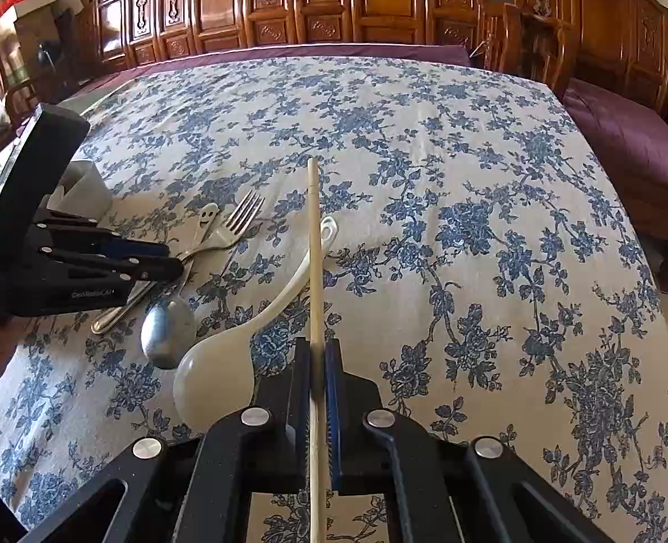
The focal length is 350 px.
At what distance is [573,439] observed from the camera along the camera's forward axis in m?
0.153

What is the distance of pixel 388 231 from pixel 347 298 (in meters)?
0.072

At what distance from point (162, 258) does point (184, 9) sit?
154.1 cm

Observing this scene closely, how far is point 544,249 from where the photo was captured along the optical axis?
0.247m

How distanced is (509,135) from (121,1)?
1922 mm

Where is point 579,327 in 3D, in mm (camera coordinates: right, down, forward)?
(176, 41, 200)

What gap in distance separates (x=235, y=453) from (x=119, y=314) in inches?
8.54

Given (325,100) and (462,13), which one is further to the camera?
(462,13)

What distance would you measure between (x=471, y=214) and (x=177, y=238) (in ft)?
0.840

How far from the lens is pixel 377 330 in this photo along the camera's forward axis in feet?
0.703

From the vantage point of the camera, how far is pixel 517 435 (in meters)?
0.161

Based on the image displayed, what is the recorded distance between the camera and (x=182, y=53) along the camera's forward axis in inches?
48.74

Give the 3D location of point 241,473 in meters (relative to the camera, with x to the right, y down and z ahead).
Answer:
(-0.019, 0.043, 0.062)

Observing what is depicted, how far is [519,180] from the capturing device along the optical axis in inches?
12.07

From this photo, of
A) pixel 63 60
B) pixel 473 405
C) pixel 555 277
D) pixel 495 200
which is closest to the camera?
pixel 473 405

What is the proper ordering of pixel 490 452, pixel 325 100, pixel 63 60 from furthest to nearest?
pixel 63 60 > pixel 325 100 > pixel 490 452

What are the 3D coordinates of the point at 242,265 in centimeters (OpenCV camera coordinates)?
(-6.9, -0.5, 25.5)

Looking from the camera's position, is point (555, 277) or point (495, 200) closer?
point (555, 277)

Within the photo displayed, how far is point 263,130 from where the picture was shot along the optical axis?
394mm

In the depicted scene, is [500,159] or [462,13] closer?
[500,159]

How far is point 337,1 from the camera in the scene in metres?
0.983

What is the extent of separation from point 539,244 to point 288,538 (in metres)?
0.274

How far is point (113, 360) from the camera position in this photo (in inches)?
8.11
